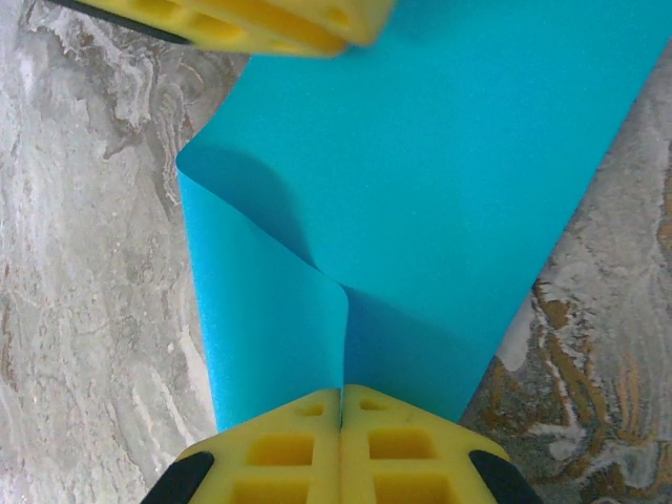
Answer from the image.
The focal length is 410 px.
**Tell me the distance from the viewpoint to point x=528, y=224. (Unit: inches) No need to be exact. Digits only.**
3

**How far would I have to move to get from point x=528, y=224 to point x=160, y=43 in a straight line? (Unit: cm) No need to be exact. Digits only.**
13

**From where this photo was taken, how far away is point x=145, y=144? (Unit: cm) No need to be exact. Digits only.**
14

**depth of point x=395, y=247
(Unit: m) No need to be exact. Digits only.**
0.09

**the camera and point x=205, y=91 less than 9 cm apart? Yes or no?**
No.

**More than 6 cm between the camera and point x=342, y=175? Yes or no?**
Yes.

